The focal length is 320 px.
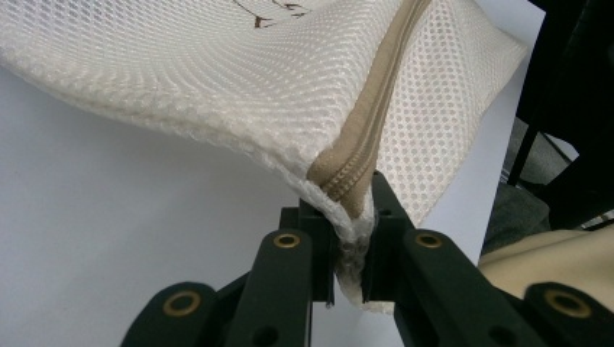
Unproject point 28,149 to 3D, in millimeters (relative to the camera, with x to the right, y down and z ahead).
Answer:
(-107, -9, 119)

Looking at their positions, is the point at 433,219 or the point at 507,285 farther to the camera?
the point at 507,285

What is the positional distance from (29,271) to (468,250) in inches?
7.15

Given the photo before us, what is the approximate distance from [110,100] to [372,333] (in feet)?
0.404

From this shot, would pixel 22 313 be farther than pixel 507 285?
No

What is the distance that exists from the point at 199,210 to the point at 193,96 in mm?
59

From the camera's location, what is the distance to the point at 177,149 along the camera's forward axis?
0.140 meters

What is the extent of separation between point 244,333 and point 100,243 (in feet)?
0.294

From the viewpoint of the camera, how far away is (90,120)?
132 millimetres

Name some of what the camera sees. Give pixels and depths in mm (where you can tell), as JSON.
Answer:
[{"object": "zipper", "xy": [377, 109], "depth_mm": 105}, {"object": "mesh", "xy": [217, 71]}]

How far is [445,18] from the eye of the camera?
0.175 m

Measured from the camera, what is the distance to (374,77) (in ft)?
0.377

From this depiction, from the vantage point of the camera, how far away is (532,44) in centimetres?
34.1

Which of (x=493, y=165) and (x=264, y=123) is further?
(x=493, y=165)

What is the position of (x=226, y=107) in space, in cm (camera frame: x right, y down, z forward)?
(-2.1, -1.7, 8.2)

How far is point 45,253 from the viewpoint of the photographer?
0.104 meters

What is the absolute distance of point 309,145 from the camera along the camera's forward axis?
3.11 inches

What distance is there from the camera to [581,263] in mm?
207
